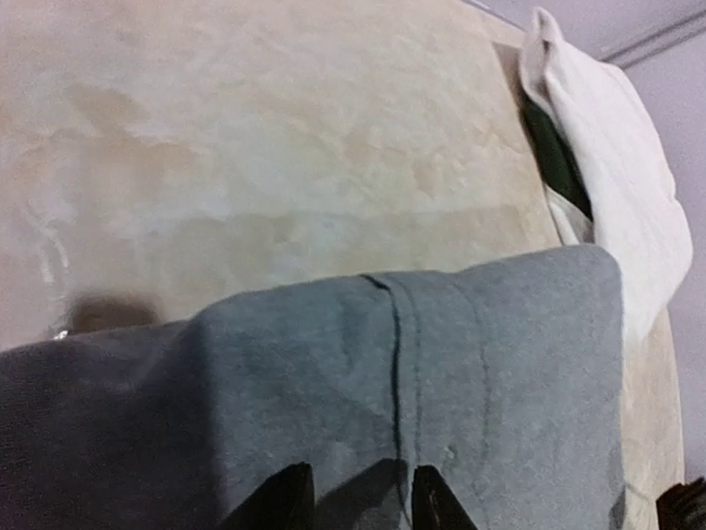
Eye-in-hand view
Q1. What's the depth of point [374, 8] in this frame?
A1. 19.8cm.

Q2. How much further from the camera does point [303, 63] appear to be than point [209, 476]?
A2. 7.8cm.

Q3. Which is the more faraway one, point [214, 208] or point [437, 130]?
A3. Point [437, 130].

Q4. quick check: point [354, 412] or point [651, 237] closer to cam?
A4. Point [354, 412].

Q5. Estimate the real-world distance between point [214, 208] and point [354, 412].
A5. 7.5cm.

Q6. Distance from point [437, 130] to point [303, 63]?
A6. 7.6cm.

